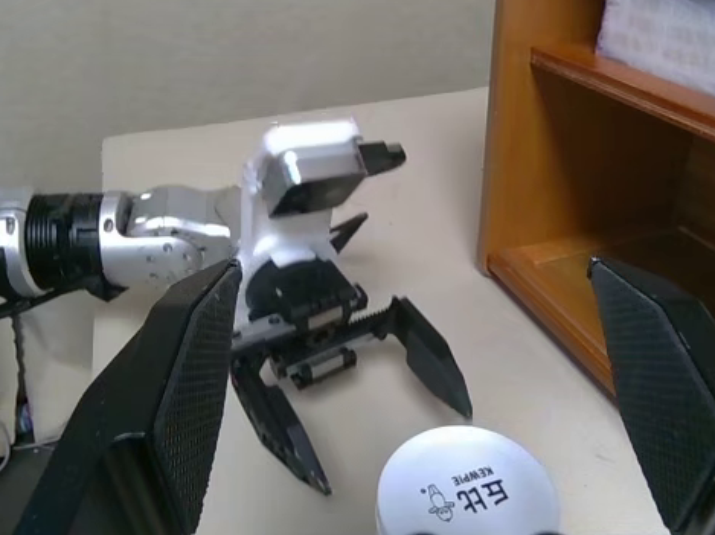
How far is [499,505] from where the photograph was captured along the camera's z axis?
0.585ft

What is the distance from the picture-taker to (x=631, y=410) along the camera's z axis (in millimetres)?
93

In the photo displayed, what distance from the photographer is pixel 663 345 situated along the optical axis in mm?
82

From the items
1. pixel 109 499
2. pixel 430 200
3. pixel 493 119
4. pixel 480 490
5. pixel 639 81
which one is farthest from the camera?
pixel 430 200

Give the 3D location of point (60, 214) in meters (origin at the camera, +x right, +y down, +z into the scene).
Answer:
(-0.162, -0.029, 0.328)

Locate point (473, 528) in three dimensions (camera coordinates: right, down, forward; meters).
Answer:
(0.033, 0.074, 0.173)

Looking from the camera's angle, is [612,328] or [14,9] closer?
[612,328]

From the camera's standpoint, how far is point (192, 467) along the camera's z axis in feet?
0.269

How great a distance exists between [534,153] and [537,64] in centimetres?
5.7

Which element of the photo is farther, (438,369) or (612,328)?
(438,369)

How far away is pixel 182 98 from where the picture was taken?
0.891 metres

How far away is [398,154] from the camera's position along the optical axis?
0.953 ft

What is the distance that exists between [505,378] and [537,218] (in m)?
0.113

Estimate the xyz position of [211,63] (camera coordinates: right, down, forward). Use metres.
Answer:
(-0.215, -0.301, 0.875)

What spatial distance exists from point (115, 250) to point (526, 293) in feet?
0.795

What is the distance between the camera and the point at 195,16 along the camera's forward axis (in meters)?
0.835

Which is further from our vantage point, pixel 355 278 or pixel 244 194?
pixel 355 278

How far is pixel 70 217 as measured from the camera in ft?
1.082

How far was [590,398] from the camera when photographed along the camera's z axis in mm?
321

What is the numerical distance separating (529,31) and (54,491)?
1.055ft

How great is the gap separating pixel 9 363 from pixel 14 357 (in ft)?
0.050

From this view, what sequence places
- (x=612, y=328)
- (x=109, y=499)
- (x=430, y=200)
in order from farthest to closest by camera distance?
(x=430, y=200) > (x=612, y=328) > (x=109, y=499)
